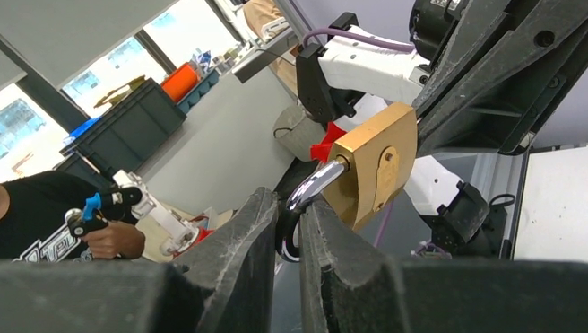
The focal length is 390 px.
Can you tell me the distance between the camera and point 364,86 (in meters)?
0.440

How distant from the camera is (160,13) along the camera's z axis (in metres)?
2.750

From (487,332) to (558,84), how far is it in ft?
0.667

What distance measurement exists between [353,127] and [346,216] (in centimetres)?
39.3

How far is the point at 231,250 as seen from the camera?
8.4 centimetres

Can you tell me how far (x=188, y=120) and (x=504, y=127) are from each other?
247.4 centimetres

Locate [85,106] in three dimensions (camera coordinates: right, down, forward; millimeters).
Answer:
(-1300, -376, 2382)

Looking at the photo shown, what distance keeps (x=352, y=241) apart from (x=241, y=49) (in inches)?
126.74

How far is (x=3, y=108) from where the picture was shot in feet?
6.914

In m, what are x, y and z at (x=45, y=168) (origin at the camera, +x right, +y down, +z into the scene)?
(-1.429, 0.009, 2.208)

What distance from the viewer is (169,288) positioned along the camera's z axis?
36 mm

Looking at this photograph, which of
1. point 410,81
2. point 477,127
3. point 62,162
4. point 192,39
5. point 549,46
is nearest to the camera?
point 549,46

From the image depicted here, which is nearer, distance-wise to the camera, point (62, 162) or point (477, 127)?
point (477, 127)

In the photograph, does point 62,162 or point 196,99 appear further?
point 196,99

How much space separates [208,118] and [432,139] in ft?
8.378

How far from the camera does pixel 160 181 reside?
2.337 metres

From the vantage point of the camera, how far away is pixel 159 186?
232.7 centimetres

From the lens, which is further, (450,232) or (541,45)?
(450,232)

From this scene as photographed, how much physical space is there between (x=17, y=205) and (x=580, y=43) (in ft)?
3.523

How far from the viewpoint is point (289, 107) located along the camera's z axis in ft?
9.985

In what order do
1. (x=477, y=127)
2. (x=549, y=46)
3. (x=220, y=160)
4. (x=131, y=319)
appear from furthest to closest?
(x=220, y=160) → (x=477, y=127) → (x=549, y=46) → (x=131, y=319)

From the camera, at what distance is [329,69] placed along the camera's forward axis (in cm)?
45.5

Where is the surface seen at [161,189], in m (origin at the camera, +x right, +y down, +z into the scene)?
(-0.793, 0.137, 2.329)
